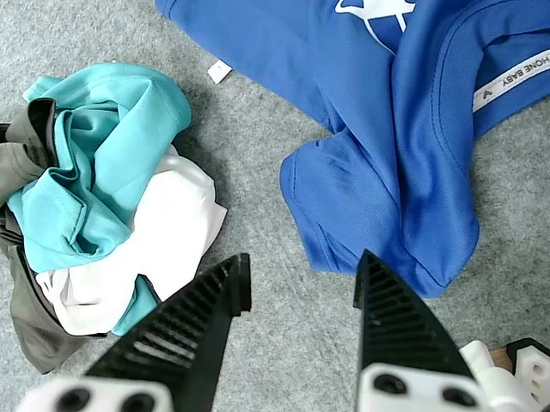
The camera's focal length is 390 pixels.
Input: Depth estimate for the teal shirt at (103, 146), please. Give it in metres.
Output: 0.316 metres
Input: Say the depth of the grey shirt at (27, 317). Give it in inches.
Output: 14.8 inches
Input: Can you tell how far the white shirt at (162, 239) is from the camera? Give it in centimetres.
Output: 33.1 centimetres
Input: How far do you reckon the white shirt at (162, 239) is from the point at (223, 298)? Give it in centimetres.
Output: 23.0 centimetres
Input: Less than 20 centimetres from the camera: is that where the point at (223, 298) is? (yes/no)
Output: yes
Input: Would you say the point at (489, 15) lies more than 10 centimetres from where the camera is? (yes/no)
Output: yes
